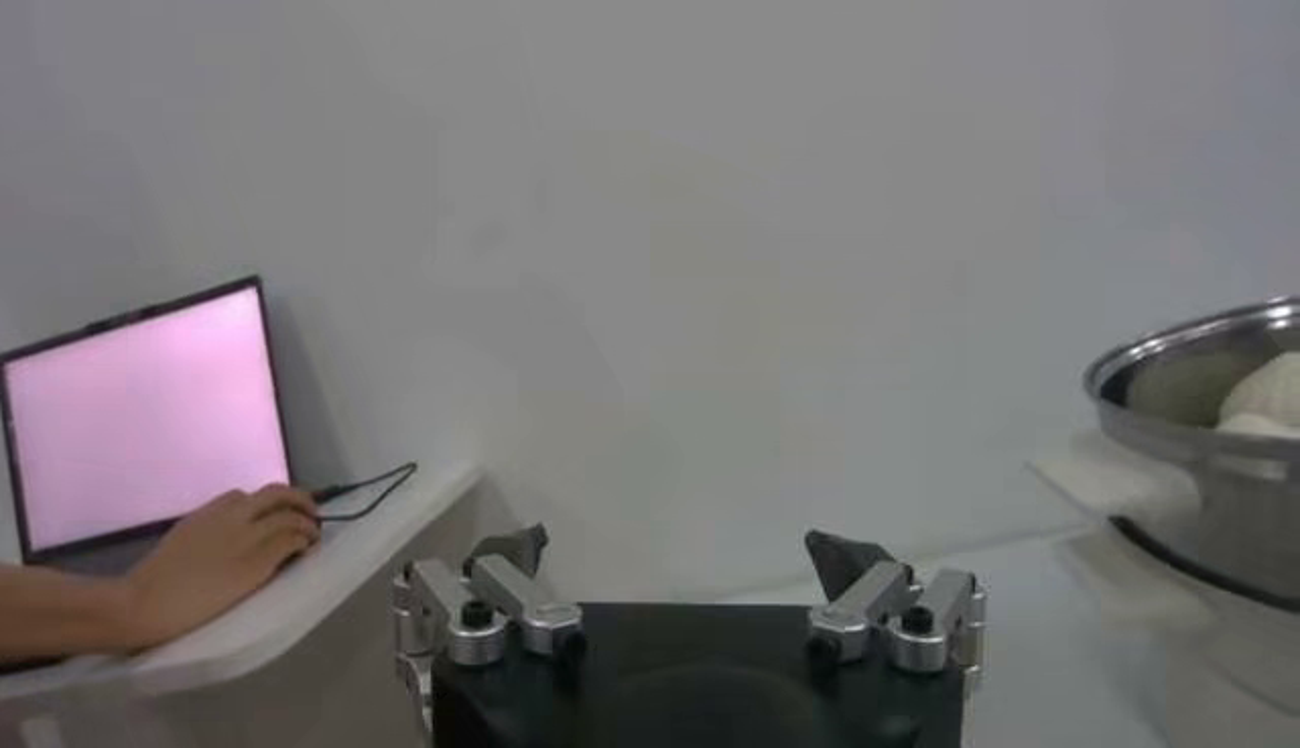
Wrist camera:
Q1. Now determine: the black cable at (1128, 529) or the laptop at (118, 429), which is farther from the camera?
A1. the laptop

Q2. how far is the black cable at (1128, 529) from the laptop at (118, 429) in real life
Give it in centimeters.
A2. about 91.3 cm

